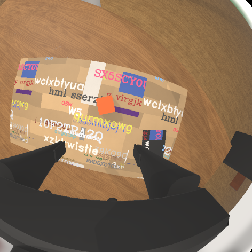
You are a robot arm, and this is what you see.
jaws-to-block at (x=105, y=104) translation (meters): right: 0.007 / up: 0.056 / forward: 0.059
the card at (x=154, y=141) z-depth (meters): 0.233
the card at (x=154, y=141) L/R of the fingertips: right
